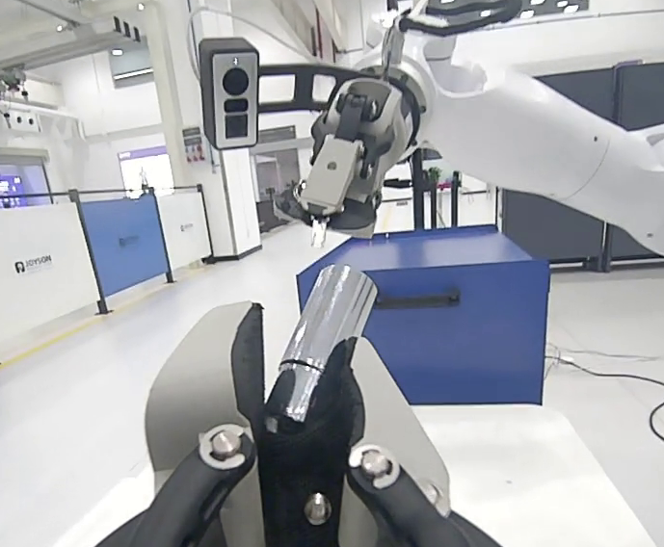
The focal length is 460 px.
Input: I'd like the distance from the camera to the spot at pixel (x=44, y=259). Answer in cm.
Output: 374.2 cm.
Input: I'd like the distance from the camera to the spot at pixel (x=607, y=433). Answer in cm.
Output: 164.1 cm.
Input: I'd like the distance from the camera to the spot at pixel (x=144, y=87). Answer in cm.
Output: 628.6 cm.
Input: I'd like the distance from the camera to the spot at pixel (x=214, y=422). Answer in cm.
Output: 9.7 cm.
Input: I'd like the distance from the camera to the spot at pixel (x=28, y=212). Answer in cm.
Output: 366.6 cm.
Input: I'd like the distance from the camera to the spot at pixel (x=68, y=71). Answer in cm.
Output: 635.8 cm.
